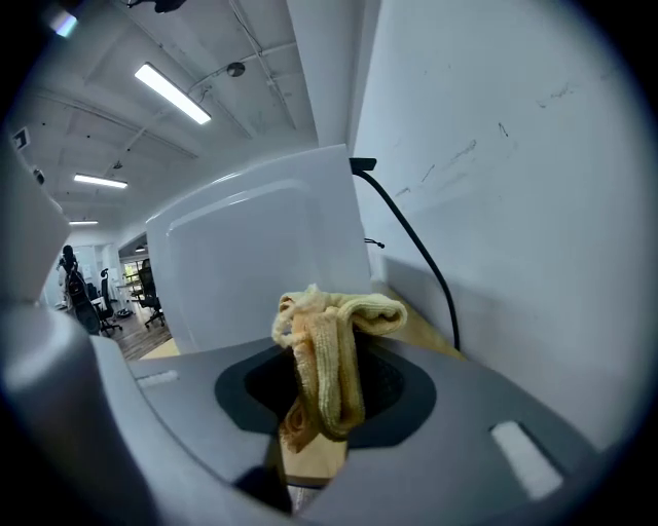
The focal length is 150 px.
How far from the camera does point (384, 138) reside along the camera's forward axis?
12.27 inches

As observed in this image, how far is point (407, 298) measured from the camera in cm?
34.4

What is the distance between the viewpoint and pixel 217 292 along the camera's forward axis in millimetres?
142

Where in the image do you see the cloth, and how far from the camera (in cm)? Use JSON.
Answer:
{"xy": [329, 350], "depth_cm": 7.0}

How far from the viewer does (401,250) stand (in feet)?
1.169

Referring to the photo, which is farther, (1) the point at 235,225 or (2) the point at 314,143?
(2) the point at 314,143

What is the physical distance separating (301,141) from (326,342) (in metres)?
3.238

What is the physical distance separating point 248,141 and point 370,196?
11.024 feet

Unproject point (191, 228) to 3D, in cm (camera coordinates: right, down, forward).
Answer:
(-15.1, -3.2, 13.7)

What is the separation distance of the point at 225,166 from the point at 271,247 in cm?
369.9

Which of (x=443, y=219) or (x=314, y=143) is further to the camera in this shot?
(x=314, y=143)

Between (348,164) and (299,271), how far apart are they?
105 mm

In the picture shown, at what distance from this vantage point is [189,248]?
0.139 metres

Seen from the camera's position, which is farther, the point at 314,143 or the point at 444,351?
the point at 314,143

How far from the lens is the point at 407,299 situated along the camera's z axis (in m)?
0.344

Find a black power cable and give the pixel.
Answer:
(421, 245)

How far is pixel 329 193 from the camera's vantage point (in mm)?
129

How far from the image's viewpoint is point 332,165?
0.127 m

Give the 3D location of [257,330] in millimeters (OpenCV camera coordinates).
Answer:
(-76, 77, 148)
